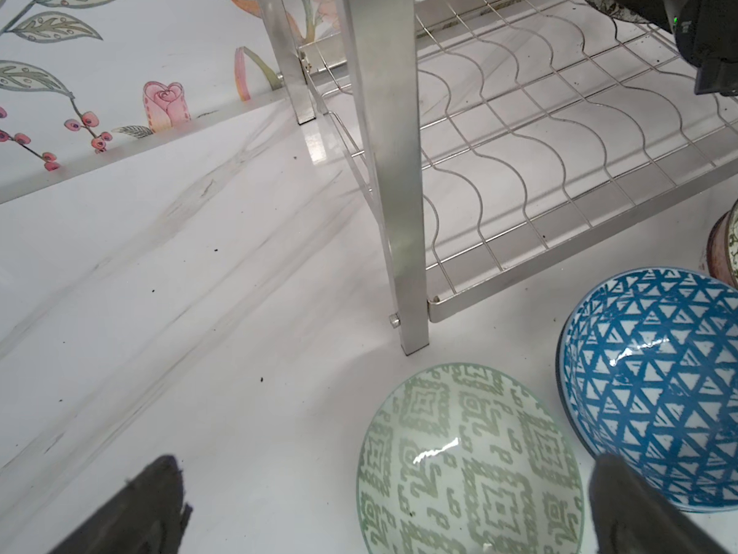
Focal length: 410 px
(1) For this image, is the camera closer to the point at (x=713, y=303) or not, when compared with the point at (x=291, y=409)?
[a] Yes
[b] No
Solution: a
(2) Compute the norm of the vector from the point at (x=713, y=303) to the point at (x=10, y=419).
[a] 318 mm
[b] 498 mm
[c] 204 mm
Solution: b
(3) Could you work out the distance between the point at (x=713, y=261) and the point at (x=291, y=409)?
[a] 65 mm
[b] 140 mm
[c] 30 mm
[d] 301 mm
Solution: d
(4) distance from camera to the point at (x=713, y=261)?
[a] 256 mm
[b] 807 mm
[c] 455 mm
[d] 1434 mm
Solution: a
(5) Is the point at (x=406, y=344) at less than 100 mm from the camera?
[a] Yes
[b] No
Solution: b
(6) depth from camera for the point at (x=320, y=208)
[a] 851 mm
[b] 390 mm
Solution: b
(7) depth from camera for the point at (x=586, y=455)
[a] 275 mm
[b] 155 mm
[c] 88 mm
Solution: a
